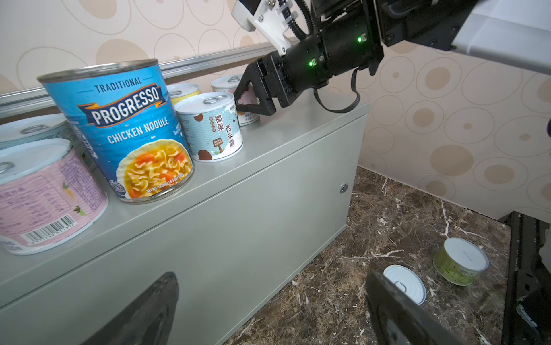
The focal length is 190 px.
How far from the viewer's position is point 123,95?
0.15 metres

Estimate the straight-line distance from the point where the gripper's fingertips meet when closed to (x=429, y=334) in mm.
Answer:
61

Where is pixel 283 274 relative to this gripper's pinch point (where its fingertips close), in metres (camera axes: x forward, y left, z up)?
(0.338, -0.023, -0.163)

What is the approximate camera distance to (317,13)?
21.5cm

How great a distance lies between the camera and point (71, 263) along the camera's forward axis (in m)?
0.16

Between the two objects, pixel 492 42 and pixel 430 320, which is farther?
pixel 492 42

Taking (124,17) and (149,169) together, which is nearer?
(149,169)

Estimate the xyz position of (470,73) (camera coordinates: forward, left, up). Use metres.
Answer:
(0.517, -0.536, 0.250)

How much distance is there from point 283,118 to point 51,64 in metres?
0.43

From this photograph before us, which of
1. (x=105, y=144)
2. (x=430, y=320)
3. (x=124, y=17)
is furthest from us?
(x=124, y=17)

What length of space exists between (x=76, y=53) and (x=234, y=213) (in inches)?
16.87

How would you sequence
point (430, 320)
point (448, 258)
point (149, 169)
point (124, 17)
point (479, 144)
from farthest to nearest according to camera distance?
point (479, 144) > point (448, 258) > point (124, 17) > point (149, 169) > point (430, 320)

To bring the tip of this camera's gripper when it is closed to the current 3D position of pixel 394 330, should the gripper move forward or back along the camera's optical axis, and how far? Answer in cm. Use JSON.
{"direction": "back", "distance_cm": 1.8}

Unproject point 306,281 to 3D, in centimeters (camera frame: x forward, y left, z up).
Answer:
(46.5, -8.0, -24.7)

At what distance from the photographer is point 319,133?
30.9cm

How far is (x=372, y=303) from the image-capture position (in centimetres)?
8.9

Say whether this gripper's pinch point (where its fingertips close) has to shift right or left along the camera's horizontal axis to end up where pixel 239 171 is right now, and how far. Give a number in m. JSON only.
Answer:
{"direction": "left", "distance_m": 0.040}

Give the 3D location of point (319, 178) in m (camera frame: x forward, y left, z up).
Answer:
(0.366, -0.089, -0.011)

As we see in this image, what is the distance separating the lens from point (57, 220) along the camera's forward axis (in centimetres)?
15.6

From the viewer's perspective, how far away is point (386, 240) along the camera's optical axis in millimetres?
530

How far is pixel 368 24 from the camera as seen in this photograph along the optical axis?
0.20 m

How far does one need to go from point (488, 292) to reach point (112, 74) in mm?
718

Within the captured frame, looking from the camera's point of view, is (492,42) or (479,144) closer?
(492,42)

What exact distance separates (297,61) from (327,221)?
344mm

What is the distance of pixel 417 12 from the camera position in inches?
6.93

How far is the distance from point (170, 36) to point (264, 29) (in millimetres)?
336

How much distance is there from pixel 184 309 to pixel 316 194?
0.28m
